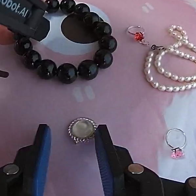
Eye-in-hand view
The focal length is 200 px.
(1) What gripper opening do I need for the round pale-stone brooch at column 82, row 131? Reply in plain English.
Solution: The width of the round pale-stone brooch at column 82, row 131 is 2.0 cm.
